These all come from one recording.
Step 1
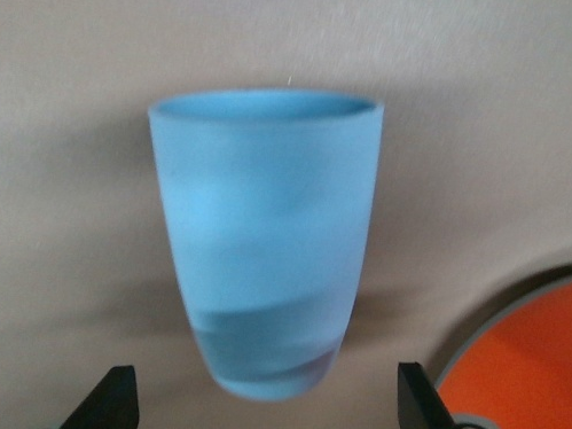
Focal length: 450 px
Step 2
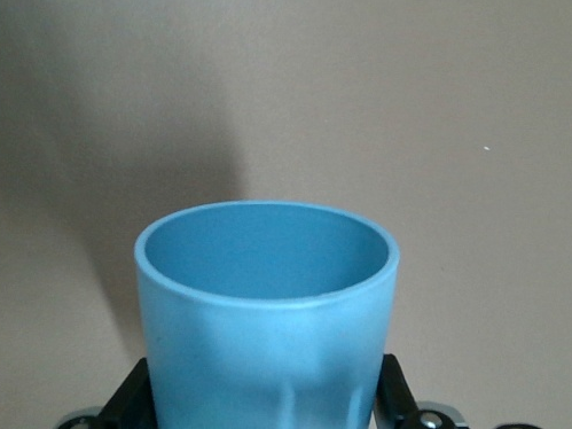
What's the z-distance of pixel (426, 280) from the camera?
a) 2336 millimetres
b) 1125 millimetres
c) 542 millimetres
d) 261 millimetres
d)

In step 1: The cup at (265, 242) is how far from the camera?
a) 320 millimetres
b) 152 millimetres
b)

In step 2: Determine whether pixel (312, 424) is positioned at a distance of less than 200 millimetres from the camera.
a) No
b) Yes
b)

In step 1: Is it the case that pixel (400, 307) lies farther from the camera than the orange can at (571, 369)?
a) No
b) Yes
b)

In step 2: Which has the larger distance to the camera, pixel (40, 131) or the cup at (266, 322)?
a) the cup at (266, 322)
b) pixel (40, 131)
b)

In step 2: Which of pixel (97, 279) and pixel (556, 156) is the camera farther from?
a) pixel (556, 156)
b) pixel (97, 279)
a)

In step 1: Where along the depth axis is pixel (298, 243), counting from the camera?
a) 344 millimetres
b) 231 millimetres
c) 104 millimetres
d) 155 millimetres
d)

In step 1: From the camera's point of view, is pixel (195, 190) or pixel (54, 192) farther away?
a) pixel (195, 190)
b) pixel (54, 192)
b)

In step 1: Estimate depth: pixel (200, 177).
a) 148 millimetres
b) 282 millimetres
a)

